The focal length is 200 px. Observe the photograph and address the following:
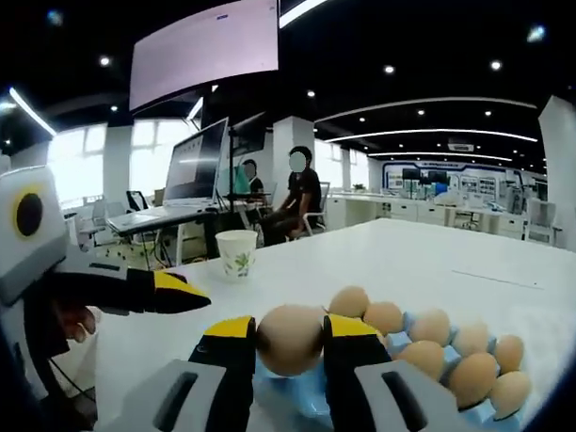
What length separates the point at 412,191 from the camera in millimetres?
4812

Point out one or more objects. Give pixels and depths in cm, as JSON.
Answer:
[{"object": "egg", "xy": [289, 340], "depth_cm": 8.9}]

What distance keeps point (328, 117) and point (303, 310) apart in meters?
4.90

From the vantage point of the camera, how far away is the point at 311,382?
0.11 metres

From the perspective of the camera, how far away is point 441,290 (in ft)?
0.81

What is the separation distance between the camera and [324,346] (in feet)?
0.28

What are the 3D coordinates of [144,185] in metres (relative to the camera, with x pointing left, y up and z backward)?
(3.044, 0.677, -3.394)

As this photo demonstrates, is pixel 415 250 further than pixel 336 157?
No

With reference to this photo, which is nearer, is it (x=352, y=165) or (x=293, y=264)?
(x=293, y=264)

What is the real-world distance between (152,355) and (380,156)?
6.36 metres

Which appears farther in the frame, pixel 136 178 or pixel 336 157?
pixel 336 157

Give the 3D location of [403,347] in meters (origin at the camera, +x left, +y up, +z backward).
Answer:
(-0.092, -0.103, -0.112)

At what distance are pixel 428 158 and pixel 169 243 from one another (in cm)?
669.5

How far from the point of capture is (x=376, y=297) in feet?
0.85

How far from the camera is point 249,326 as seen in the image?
0.09 metres

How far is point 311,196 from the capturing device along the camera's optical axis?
191.1 centimetres

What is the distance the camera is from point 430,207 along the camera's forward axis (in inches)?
80.93

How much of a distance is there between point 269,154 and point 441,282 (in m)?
5.34
